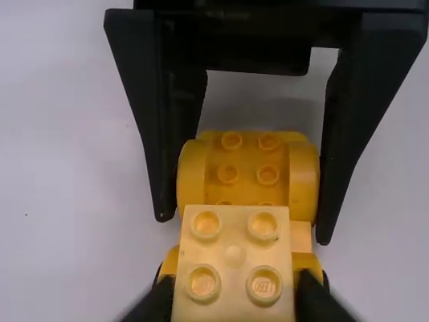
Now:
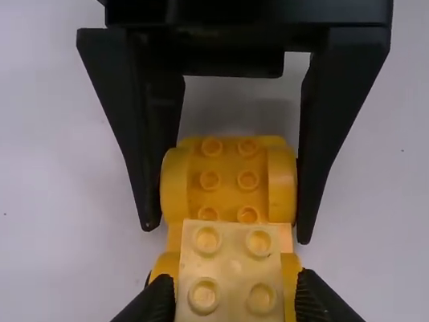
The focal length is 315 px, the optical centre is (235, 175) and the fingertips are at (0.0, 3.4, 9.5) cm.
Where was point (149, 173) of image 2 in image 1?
[166, 163]
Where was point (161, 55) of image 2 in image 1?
[187, 47]
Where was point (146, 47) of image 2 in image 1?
[172, 36]
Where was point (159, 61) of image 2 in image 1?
[185, 52]
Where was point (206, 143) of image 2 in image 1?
[226, 136]
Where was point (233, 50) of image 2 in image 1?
[261, 44]
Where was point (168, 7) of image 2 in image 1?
out of view
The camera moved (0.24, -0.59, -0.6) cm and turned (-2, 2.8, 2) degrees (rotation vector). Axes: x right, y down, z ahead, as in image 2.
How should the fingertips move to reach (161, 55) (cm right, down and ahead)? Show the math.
In image 1: (187, 47)
Lens distortion: small
With the camera's turn undone = (187, 47) rotated by (2, -2.8, -2) degrees = (166, 35)
Shift in y = 35 - 55 = -20 px
Pixels from centre = 35 - 175 = -140 px
Depth = (focal length * move down - pixels from centre * move ahead) / shift = (315 * (-0.59) - (-140) * (-0.6)) / (-20) = (-185.85 - 84) / (-20) = -269.85 / (-20) = 13.5 cm
Right of the camera = (x - centre x) * depth / focal length = (161 - 235) * 13.5 / 315 = -3.2 cm
Down from the camera = (y - centre y) * depth / focal length = (55 - 175) * 13.5 / 315 = -5.1 cm
From the fingertips = (right, down, depth) - fingertips = (-3.2, -5.1, 13.5) - (0.0, 3.4, 9.5) = (-3.2, -8.5, 4.0) cm
Would closing now pinch that exact spot? no
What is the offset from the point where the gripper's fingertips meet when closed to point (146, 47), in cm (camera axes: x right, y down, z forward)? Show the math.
In image 1: (172, 36)
Lens distortion: small
With the camera's turn undone = (172, 36) rotated by (2, -2.8, -2) degrees = (149, 24)
Shift in y = 24 - 47 = -23 px
Pixels from centre = 24 - 175 = -151 px
Depth = (focal length * move down - pixels from centre * move ahead) / shift = (315 * (-0.59) - (-151) * (-0.6)) / (-23) = (-185.85 - 90.6) / (-23) = -276.45 / (-23) = 12.0 cm
Right of the camera = (x - centre x) * depth / focal length = (146 - 235) * 12.0 / 315 = -3.4 cm
Down from the camera = (y - centre y) * depth / focal length = (47 - 175) * 12.0 / 315 = -4.9 cm
From the fingertips = (right, down, depth) - fingertips = (-3.4, -4.9, 12.0) - (0.0, 3.4, 9.5) = (-3.4, -8.3, 2.5) cm
Would closing now pinch that exact spot? no
